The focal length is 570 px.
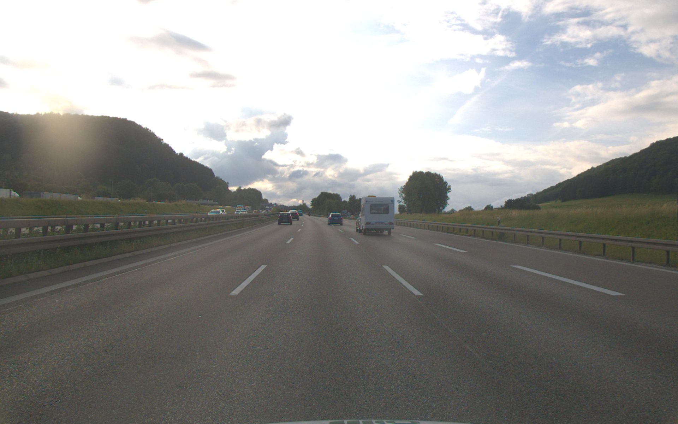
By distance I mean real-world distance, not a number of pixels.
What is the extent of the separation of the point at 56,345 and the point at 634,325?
7317 millimetres

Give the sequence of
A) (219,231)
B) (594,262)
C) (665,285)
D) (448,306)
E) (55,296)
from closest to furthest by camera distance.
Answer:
(448,306) < (55,296) < (665,285) < (594,262) < (219,231)

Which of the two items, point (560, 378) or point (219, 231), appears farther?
point (219, 231)

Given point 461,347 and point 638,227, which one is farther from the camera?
point 638,227

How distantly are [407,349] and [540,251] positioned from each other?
18.1 m

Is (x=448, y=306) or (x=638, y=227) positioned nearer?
(x=448, y=306)

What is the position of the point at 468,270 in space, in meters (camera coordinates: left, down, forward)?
(-3.29, 1.56, 15.13)

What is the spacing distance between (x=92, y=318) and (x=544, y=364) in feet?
19.9

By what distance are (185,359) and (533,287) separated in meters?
8.10

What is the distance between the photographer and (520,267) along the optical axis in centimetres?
1618

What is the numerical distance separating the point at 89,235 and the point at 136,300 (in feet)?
26.3

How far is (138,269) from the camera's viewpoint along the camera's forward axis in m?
14.9

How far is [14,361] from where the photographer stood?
19.1 ft

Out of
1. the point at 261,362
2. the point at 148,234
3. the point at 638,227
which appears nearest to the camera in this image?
the point at 261,362

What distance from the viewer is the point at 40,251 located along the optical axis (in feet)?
46.2

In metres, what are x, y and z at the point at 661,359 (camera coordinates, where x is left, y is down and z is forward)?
(-3.32, 1.51, 5.97)

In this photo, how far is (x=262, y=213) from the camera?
240 feet

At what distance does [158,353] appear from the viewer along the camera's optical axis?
6.19 m

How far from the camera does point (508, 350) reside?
633 centimetres

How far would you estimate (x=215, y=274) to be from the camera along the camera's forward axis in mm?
13921

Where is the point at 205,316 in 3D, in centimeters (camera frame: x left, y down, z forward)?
(203, 150, 832)

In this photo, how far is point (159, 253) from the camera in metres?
20.3

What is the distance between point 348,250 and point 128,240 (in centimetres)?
828
